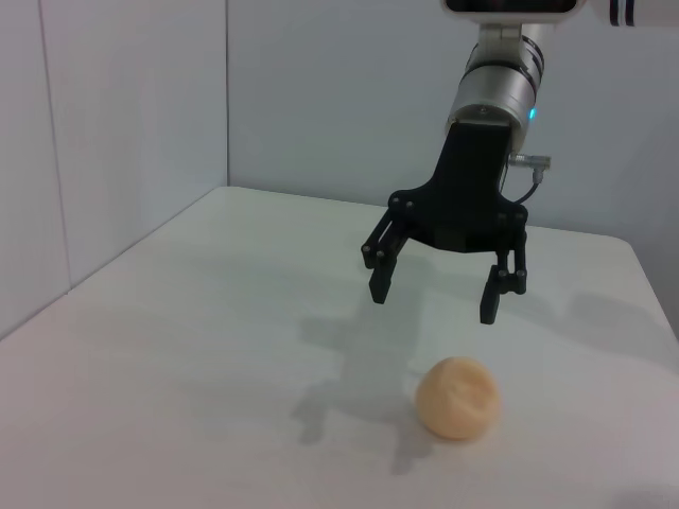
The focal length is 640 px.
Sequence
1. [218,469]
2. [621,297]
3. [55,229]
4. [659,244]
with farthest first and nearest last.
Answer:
[659,244] > [621,297] > [55,229] > [218,469]

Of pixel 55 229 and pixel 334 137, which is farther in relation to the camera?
pixel 334 137

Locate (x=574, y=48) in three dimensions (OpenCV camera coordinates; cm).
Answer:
(30.1, -26.1, 81.3)

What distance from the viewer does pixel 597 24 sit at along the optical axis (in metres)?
0.796

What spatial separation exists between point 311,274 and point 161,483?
1.106ft

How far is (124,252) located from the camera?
0.726 meters

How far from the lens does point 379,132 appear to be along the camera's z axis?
0.898 metres

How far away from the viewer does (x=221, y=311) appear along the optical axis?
62.5 centimetres

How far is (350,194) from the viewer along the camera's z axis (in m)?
0.946

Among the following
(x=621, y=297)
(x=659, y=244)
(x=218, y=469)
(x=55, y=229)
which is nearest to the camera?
(x=218, y=469)

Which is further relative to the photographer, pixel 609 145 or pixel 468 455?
pixel 609 145

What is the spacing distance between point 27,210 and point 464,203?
14.50 inches

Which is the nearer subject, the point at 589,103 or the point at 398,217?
the point at 398,217

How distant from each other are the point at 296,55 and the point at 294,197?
19.9 cm

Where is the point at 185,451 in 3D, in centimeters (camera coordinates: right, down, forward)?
(-10.1, 13.3, 44.6)

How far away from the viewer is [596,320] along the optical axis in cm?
66.8

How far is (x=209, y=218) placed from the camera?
847mm

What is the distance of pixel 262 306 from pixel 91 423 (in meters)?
0.215

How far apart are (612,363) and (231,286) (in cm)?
37.4

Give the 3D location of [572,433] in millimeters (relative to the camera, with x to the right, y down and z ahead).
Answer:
(183, 134, 497)

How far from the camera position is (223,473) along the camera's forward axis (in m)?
0.429

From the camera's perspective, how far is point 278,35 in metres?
0.874

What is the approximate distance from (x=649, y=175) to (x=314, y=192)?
0.454 metres
